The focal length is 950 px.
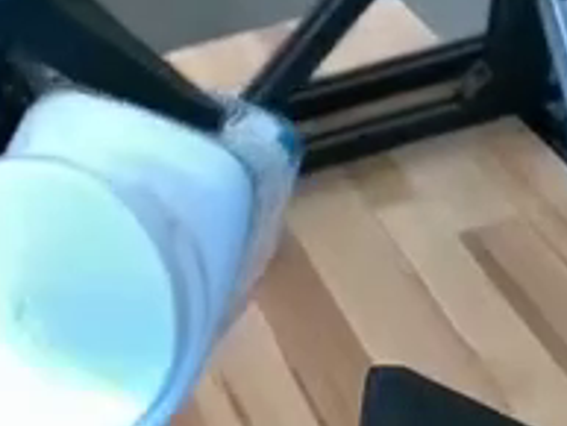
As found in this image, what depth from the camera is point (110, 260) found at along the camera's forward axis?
5.83 inches

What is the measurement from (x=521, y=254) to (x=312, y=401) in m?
0.16

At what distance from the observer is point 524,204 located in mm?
632

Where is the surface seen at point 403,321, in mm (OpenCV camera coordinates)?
(65, 62, 562)

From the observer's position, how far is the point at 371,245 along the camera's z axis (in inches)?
23.99

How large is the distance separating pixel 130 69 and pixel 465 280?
424 millimetres

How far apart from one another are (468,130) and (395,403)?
599 millimetres

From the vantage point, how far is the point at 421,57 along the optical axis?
2.359 ft

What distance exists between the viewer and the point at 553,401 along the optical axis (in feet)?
1.71

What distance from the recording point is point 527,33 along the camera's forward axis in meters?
0.66

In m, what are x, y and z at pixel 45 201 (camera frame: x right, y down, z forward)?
(-0.038, -0.002, 0.147)

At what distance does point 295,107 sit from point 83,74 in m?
0.50

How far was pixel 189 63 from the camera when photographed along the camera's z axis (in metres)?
0.76

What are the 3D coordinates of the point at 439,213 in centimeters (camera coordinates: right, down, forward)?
(9.3, 0.1, 62.8)

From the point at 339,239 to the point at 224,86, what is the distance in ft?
0.60

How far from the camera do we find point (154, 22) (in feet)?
7.67

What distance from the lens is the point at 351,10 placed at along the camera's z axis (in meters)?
0.59
